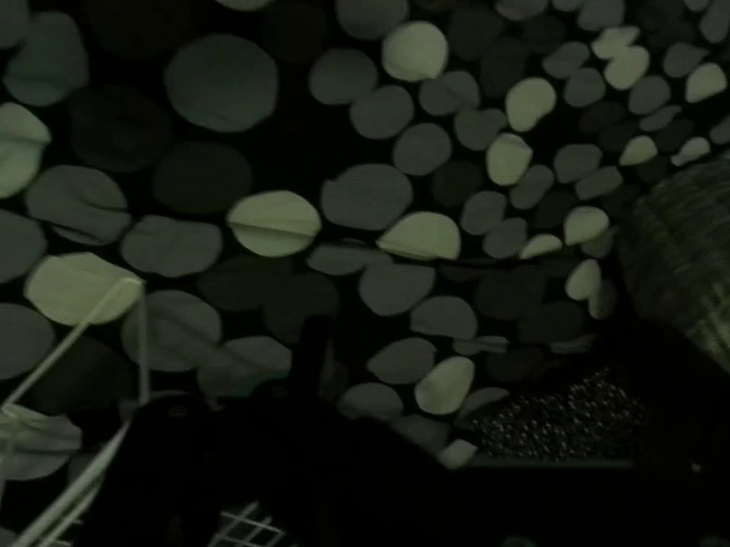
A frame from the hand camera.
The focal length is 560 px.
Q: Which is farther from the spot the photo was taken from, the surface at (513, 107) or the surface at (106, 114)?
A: The surface at (513, 107)
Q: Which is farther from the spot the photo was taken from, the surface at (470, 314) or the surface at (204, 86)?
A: The surface at (470, 314)
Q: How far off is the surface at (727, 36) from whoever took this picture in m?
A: 0.527 metres
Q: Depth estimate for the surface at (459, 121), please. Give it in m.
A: 0.511 metres
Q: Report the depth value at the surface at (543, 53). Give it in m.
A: 0.494 metres
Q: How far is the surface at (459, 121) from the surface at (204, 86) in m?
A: 0.224 metres
